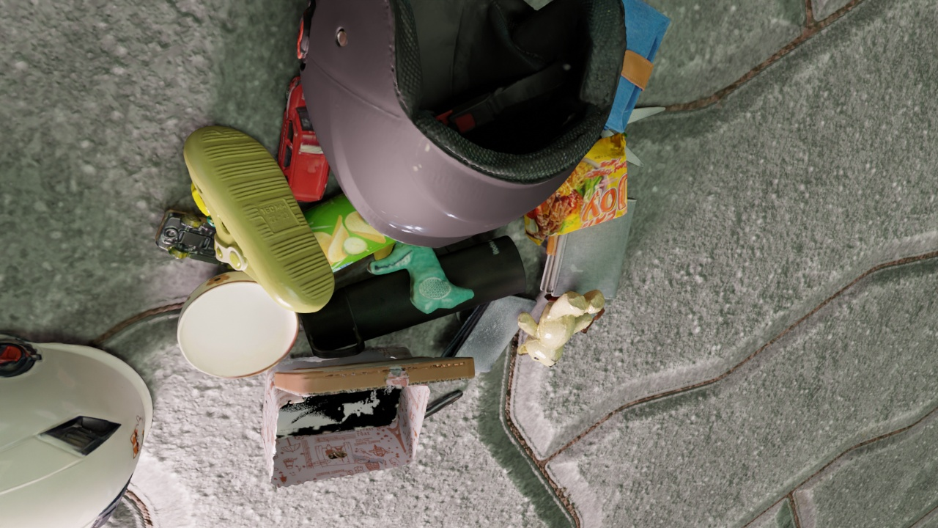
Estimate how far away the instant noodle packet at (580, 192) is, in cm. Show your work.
Edge pixels: (625, 136), (528, 236)
Actual size parallel to the image plane ~ 15.5 cm
Size in pixels = sqrt((625 - 528)**2 + (236 - 136)**2) = 139 px
Focal length ~ 670 px
Distance from the camera = focal length * actual size / size in pixels = 670 * 15.5 / 139 = 74.7 cm
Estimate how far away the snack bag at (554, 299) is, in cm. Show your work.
Edge pixels: (547, 304), (604, 304)
Actual size parallel to the image plane ~ 7.5 cm
Size in pixels = 604 - 547 = 57 px
Distance from the camera = focal length * actual size / size in pixels = 670 * 7.5 / 57 = 88.2 cm
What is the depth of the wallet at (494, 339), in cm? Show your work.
Edge pixels: (528, 298), (476, 373)
Actual size parallel to the image plane ~ 11.2 cm
Size in pixels = sqrt((528 - 476)**2 + (373 - 298)**2) = 91 px
Distance from the camera = focal length * actual size / size in pixels = 670 * 11.2 / 91 = 82.5 cm
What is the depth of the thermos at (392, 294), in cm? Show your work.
Edge pixels: (306, 338), (521, 258)
Actual size parallel to the image plane ~ 25.0 cm
Size in pixels = sqrt((521 - 306)**2 + (338 - 258)**2) = 229 px
Distance from the camera = focal length * actual size / size in pixels = 670 * 25.0 / 229 = 73.1 cm
